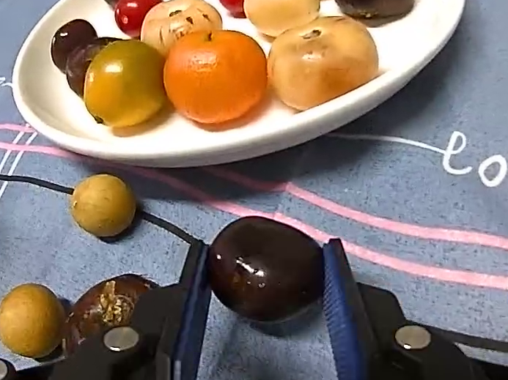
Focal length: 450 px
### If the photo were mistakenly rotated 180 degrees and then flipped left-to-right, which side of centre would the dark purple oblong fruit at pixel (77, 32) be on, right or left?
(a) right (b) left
b

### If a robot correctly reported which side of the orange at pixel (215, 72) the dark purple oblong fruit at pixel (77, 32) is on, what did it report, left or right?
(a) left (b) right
a

